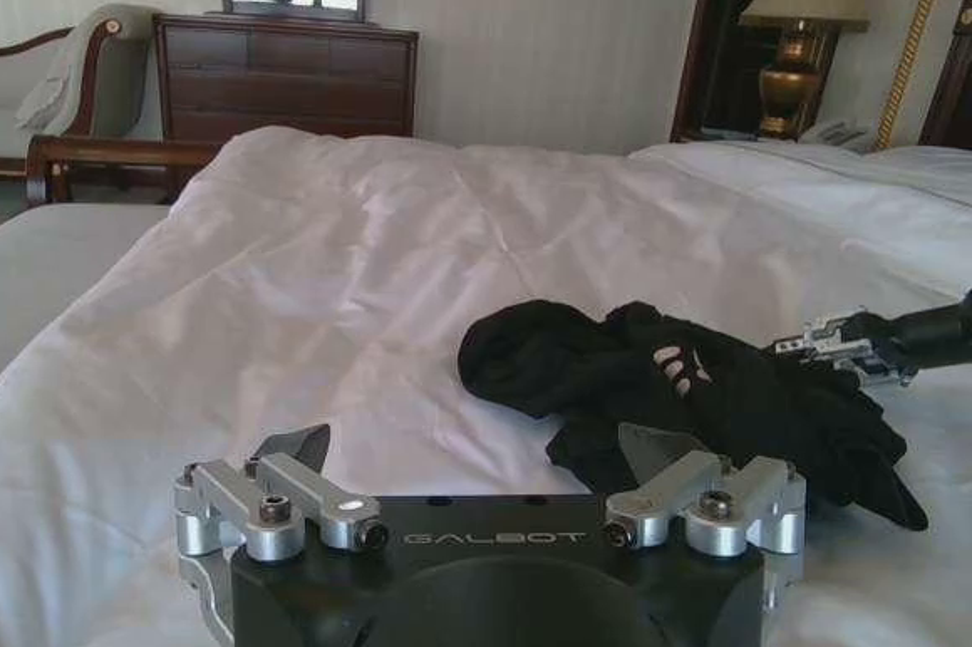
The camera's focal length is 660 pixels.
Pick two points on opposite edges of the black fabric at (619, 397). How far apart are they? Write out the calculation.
Real size ≈ 29.4 cm
Opposite edges: (460, 379), (891, 429)
Apparent size = √((891 - 460)² + (429 - 379)²) = 434 px
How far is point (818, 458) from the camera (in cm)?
40.3
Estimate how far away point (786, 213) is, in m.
1.236
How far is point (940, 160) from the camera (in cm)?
171.1
